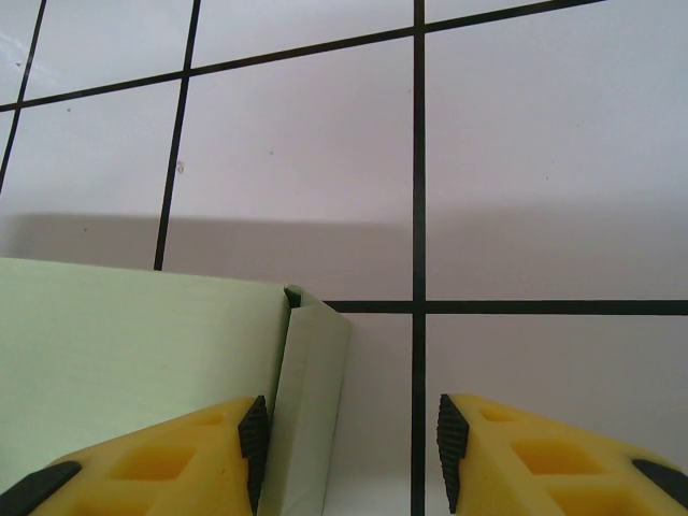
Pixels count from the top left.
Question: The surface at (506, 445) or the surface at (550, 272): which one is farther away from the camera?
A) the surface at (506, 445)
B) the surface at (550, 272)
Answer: B) the surface at (550, 272)

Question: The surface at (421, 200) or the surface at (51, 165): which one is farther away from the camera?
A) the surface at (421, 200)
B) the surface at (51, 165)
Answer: B) the surface at (51, 165)

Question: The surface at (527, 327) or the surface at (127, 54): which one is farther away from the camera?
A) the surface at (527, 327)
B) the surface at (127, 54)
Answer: B) the surface at (127, 54)

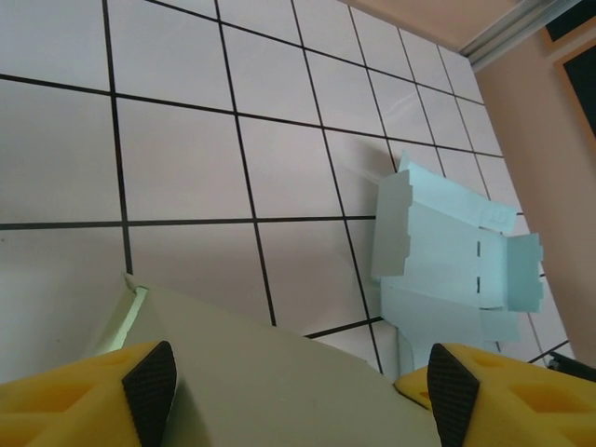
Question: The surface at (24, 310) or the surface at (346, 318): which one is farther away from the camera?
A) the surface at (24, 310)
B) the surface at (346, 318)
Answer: B) the surface at (346, 318)

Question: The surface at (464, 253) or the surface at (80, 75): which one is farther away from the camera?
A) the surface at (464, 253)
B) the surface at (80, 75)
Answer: A) the surface at (464, 253)

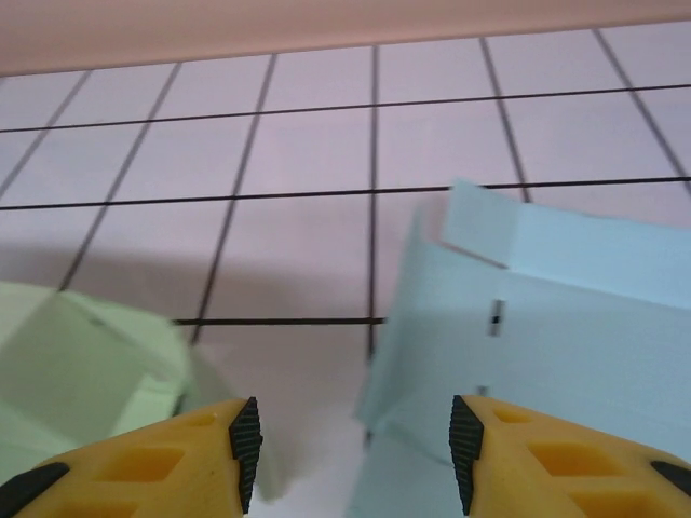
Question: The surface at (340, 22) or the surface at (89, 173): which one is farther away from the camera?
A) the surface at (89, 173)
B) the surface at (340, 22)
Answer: B) the surface at (340, 22)

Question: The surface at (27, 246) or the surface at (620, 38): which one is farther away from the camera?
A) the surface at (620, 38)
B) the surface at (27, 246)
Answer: A) the surface at (620, 38)

